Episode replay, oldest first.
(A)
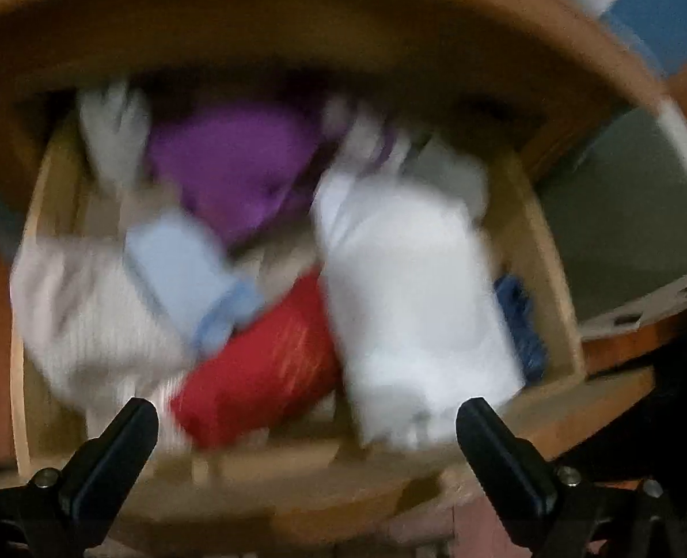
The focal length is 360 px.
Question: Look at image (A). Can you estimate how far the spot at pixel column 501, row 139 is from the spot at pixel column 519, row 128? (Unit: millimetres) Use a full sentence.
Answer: A straight line from the spot at pixel column 519, row 128 to the spot at pixel column 501, row 139 would be 20 millimetres long.

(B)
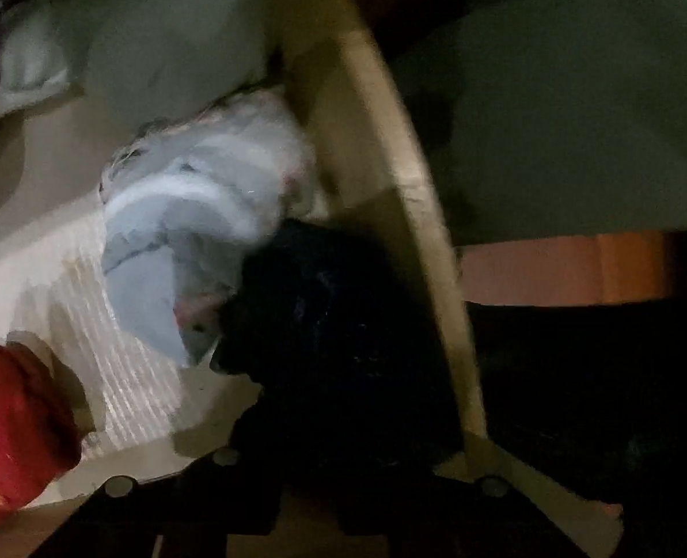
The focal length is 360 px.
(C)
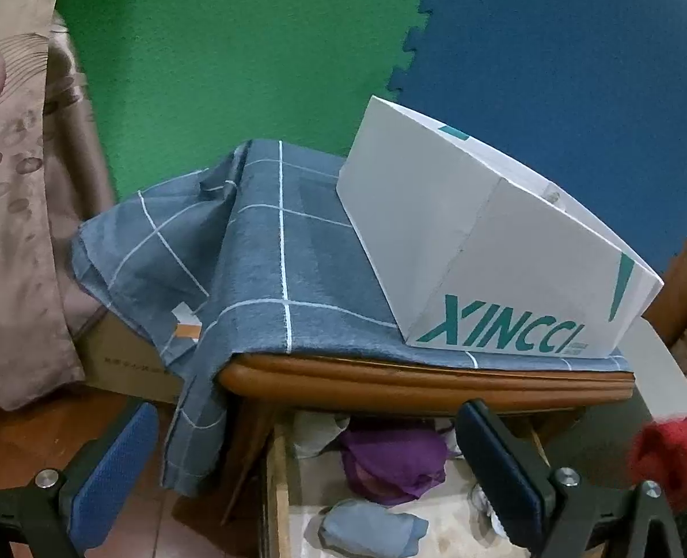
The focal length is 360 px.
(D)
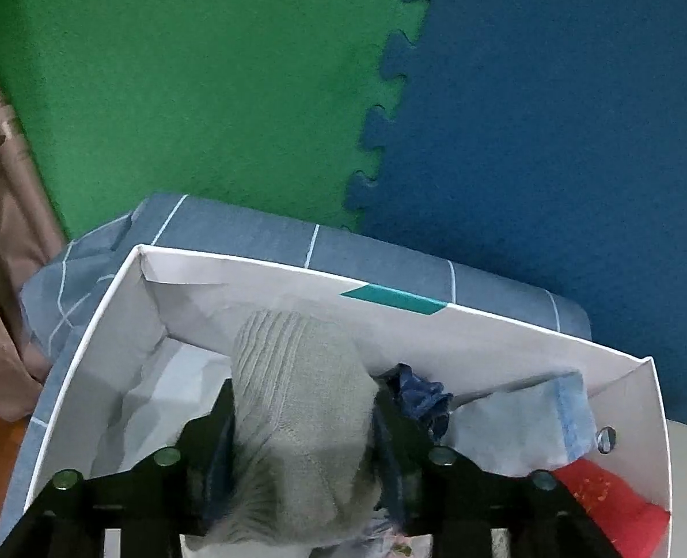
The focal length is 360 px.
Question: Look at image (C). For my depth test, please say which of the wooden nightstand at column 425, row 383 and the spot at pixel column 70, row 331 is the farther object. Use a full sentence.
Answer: Comparing the wooden nightstand at column 425, row 383 with the spot at pixel column 70, row 331, the object at greater depth is the spot at pixel column 70, row 331.

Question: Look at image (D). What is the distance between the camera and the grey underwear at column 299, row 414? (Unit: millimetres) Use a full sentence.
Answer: The grey underwear at column 299, row 414 has a depth from the camera of 100 millimetres.

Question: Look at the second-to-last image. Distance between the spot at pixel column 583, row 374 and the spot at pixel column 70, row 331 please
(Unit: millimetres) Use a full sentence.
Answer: From the spot at pixel column 583, row 374 to the spot at pixel column 70, row 331 it is 661 millimetres.

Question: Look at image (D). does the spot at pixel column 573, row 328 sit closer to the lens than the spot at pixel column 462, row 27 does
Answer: No

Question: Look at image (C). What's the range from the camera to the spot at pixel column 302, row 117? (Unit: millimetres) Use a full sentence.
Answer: The distance from the camera to the spot at pixel column 302, row 117 comes out to 534 millimetres.

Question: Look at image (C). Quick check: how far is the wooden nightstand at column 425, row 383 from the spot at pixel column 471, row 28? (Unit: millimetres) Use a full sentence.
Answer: The spot at pixel column 471, row 28 lies at a distance from the wooden nightstand at column 425, row 383 of about 551 millimetres.

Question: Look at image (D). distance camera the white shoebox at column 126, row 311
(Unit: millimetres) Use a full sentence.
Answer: The white shoebox at column 126, row 311 lies at roughly 121 millimetres from the camera.

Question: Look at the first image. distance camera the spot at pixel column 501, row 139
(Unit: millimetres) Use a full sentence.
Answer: The photo places the spot at pixel column 501, row 139 at a depth of 275 millimetres.

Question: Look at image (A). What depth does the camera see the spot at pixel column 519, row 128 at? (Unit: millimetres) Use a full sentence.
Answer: Seen from the camera, the spot at pixel column 519, row 128 lies at a depth of 263 millimetres.

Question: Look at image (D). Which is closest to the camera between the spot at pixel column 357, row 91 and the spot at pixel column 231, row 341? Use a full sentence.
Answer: Looking at the spot at pixel column 357, row 91 and the spot at pixel column 231, row 341, the camera sits closer to the spot at pixel column 231, row 341.

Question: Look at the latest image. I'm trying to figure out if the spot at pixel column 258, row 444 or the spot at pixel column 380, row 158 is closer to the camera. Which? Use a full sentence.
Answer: Of the spot at pixel column 258, row 444 and the spot at pixel column 380, row 158, the camera is closer to the spot at pixel column 258, row 444.

